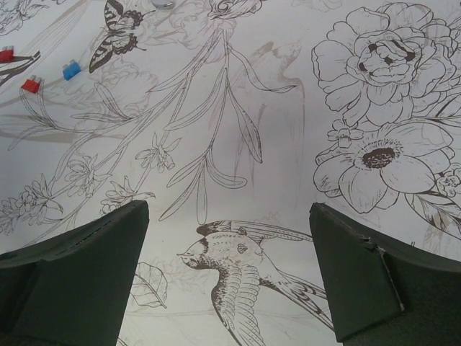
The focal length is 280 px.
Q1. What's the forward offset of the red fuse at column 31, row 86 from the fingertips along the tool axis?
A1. 19.2 cm

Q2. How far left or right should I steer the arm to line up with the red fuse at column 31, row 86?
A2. 21.8 cm left

